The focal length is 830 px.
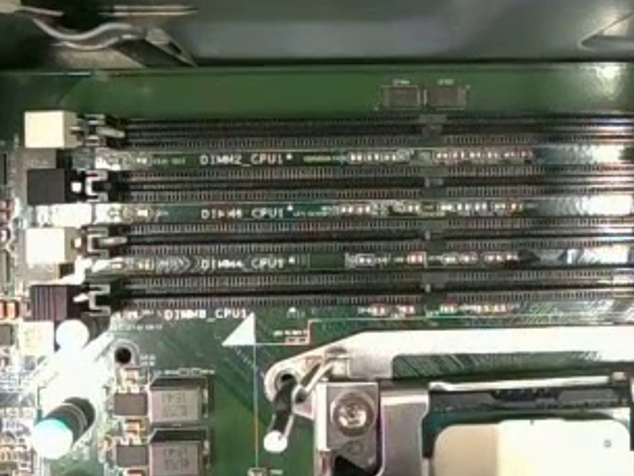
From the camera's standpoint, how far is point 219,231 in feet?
0.536

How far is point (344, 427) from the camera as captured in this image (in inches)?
6.44

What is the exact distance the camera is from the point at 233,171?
0.534 ft

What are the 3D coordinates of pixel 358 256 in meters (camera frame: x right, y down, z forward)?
(0.008, 0.004, 0.165)

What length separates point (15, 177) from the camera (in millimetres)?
163

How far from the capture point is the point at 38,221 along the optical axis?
153 millimetres

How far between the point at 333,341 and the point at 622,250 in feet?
0.201

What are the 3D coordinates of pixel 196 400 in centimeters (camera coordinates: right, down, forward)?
(-2.3, 3.1, 16.0)

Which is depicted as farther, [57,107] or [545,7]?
[57,107]

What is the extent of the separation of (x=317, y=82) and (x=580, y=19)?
0.171ft

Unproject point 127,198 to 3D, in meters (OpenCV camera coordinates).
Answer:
(-0.037, -0.008, 0.161)

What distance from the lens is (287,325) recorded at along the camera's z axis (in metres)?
0.167

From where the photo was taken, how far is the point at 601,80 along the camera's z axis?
0.164 m

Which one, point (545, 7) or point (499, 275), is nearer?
point (545, 7)

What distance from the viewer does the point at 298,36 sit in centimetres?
15.5

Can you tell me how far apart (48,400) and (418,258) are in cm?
7.9

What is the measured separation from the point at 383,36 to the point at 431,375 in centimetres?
6.7

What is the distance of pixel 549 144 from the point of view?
16.4cm

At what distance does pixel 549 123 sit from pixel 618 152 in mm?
15

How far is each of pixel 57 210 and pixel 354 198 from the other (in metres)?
0.056
